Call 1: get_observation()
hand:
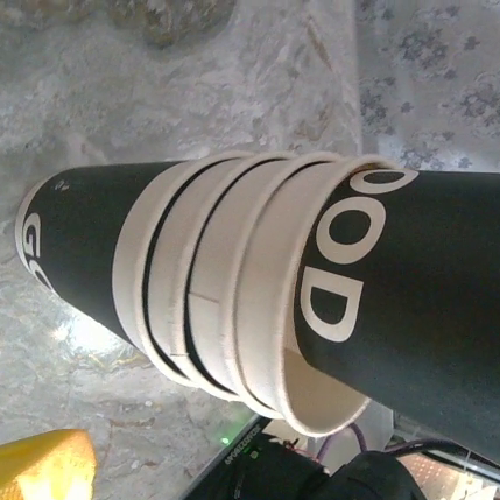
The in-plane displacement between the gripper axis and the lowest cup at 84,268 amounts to 8 centimetres to the left and 1 centimetre up.
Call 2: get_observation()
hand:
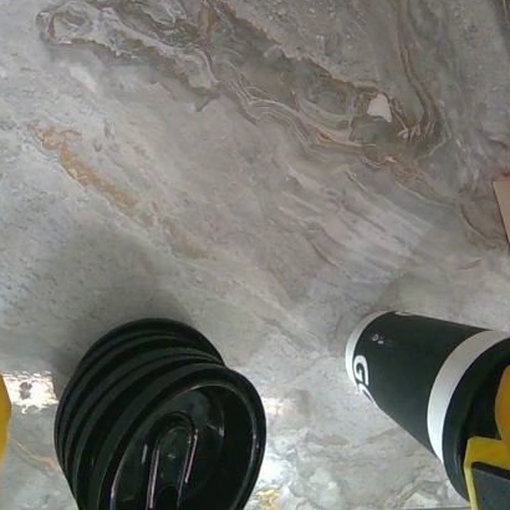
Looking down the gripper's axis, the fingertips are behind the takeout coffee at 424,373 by 13 centimetres.
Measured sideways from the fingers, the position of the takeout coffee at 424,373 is 10 centimetres to the right.
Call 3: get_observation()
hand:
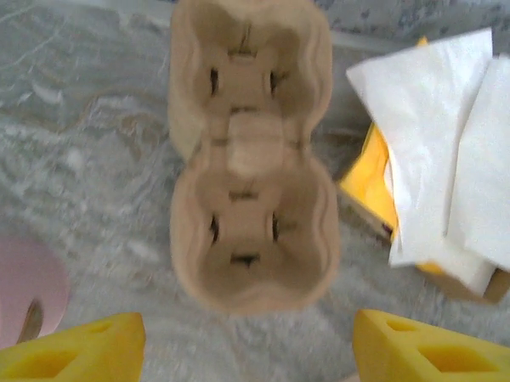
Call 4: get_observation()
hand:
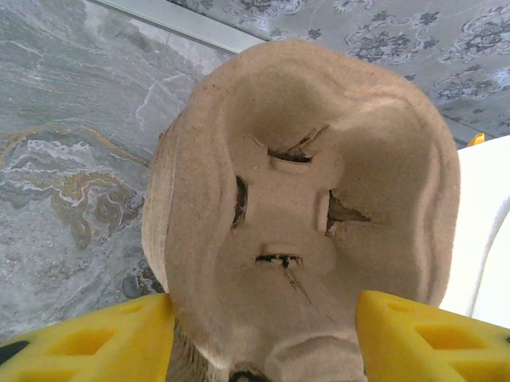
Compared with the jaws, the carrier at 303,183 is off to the right.
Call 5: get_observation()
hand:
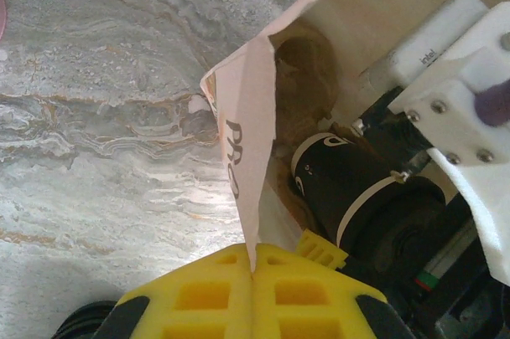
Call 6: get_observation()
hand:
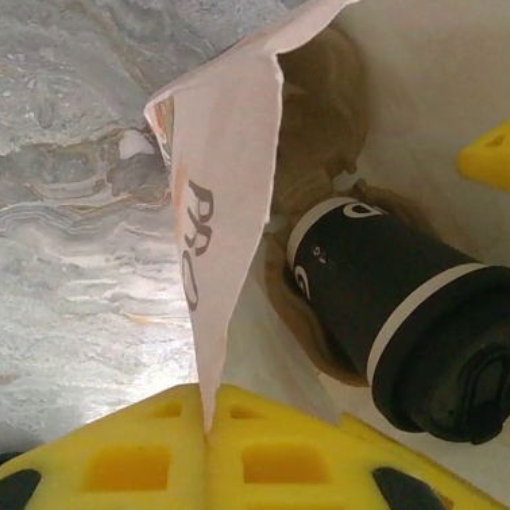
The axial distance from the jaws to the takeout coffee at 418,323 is 6 centimetres.
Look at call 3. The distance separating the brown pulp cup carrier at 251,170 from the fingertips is 13 centimetres.
